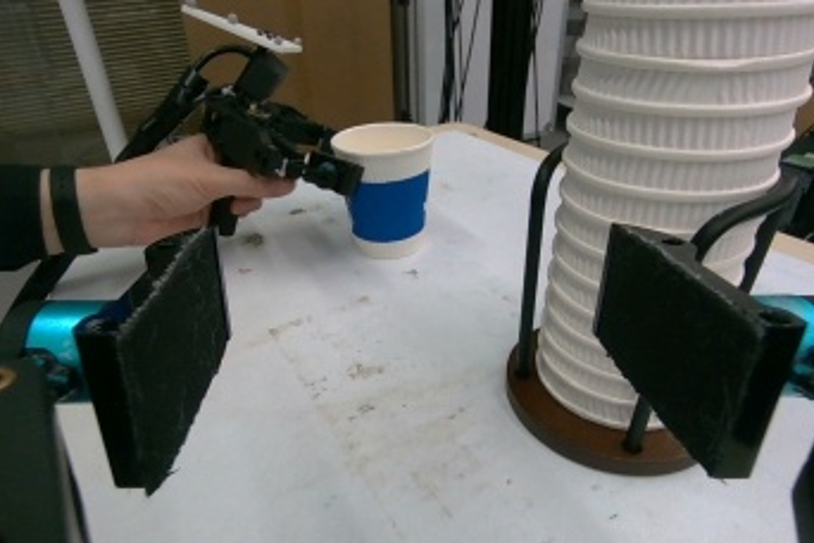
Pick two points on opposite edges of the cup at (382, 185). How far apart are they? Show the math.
True span ≈ 11.7 cm
Edges: (382, 125), (382, 258)
Span in the image = 258 - 125 = 133 px
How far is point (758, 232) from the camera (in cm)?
21.3
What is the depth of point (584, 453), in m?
0.237
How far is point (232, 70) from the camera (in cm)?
175.9
